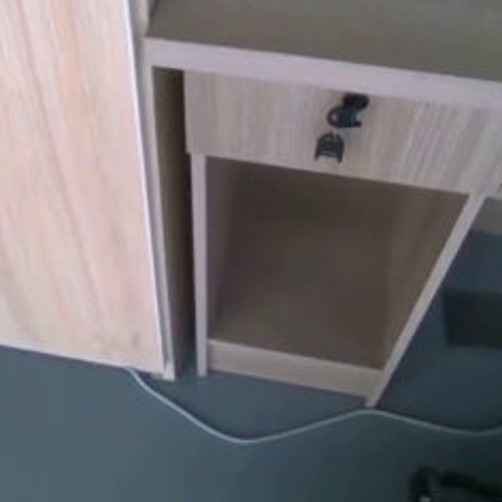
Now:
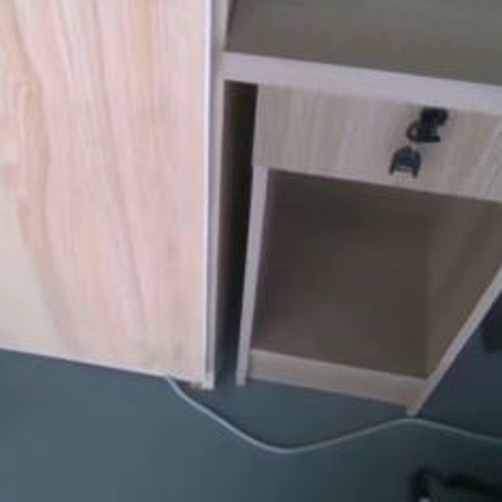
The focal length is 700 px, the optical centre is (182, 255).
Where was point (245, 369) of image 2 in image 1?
[205, 360]
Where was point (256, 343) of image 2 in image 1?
[213, 334]
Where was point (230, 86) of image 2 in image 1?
[159, 72]
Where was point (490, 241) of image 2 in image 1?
[433, 230]
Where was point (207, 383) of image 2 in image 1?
[167, 374]
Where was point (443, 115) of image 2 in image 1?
[364, 101]
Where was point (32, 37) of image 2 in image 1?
out of view
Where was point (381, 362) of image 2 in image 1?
[337, 353]
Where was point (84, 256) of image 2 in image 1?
[33, 244]
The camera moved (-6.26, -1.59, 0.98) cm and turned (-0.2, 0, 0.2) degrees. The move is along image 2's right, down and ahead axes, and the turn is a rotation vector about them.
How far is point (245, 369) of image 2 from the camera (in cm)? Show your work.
Same point in image 1: (205, 360)
Lens distortion: small
With the camera's turn undone = (205, 360) rotated by (0.2, 0, -0.2) degrees = (205, 357)
Shift in x = 205 - 245 = -40 px
Pixels from centre = 205 - 182 = 23 px
Depth = (focal length * move right - pixels from centre * move ahead) / shift = (700 * (-6.26) - 23 * 0.98) / (-40) = (-4382 - 22.54) / (-40) = -4404.54 / (-40) = 110.1 cm
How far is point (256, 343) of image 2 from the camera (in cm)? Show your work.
Same point in image 1: (213, 334)
Lens distortion: small
With the camera's turn undone = (213, 334) rotated by (0.2, 0, -0.2) degrees = (213, 331)
Shift in x = 213 - 256 = -43 px
Pixels from centre = 213 - 182 = 31 px
Depth = (focal length * move right - pixels from centre * move ahead) / shift = (700 * (-6.26) - 31 * 0.98) / (-43) = (-4382 - 30.38) / (-43) = -4412.38 / (-43) = 102.6 cm
